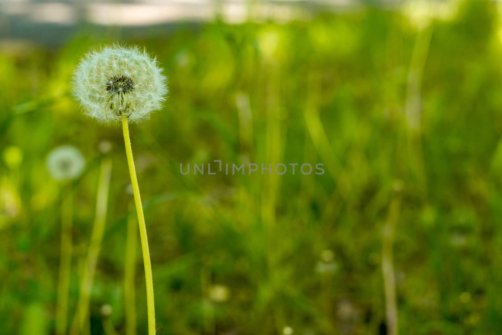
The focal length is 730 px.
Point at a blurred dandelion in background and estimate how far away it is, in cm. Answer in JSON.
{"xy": [65, 163], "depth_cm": 66.8}
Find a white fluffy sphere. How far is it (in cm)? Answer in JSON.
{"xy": [119, 83], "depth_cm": 39.9}
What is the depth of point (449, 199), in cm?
80.7
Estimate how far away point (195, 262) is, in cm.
70.8
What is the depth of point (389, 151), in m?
0.897
